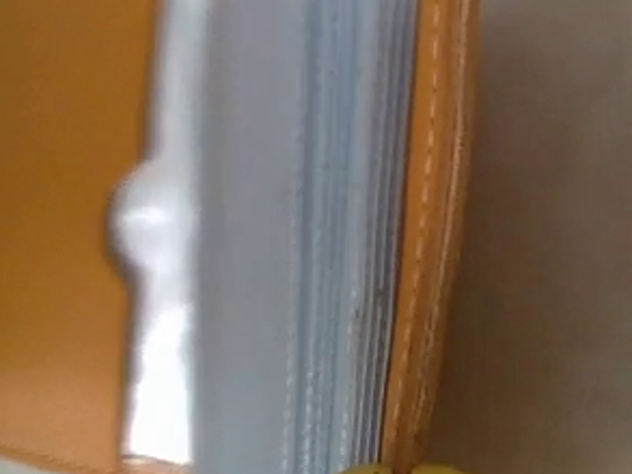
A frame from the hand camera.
Input: The grey-blue pockets near (x=298, y=246) — depth? Tell me briefly.
Output: The camera is 10.2 cm from the grey-blue pockets near (x=298, y=246).
Input: Compute the norm of the vector from the surface at (x=581, y=391) to the surface at (x=484, y=434). Tell me briefly.
Output: Around 1.9 cm.
Input: Compute the depth of the surface at (x=516, y=291) in camera coordinates. Tell me briefly.
Output: Around 12.0 cm.
Input: distance from the surface at (x=475, y=352) to the grey-blue pockets near (x=298, y=246)? Tell me briefly.
Output: Estimated: 3.9 cm.
Input: Say how far the surface at (x=74, y=459) is from the surface at (x=516, y=291). Tell me briefly.
Output: I get 7.6 cm.
